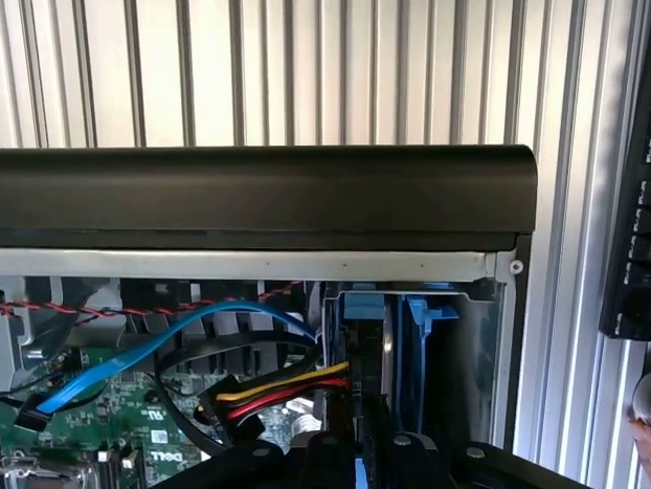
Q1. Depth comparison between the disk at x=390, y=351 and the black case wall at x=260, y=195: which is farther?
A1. The disk

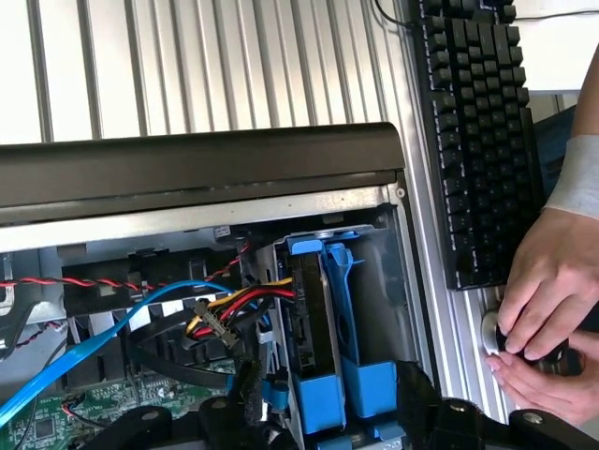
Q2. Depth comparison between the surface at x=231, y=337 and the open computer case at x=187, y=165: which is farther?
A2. The open computer case at x=187, y=165

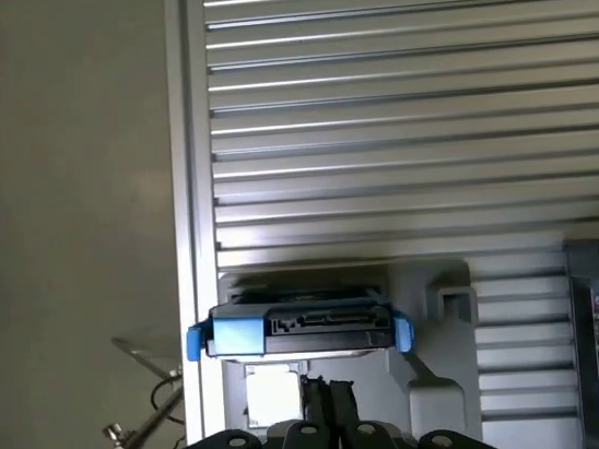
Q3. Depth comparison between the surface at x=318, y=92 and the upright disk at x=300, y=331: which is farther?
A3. The surface at x=318, y=92

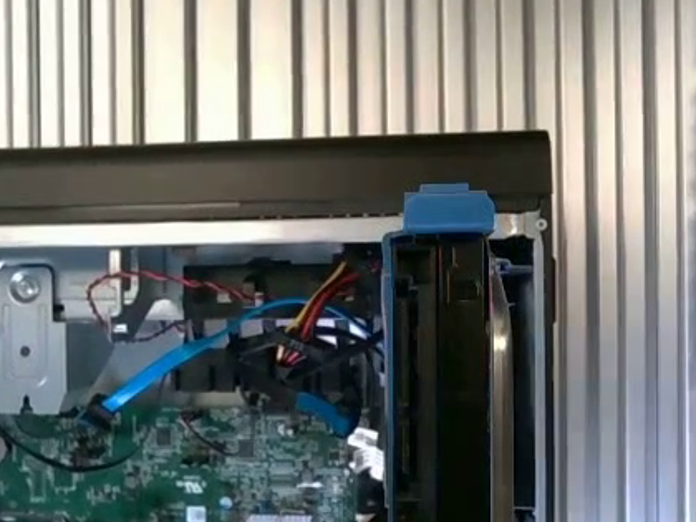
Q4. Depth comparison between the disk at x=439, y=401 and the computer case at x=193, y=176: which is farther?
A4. The computer case

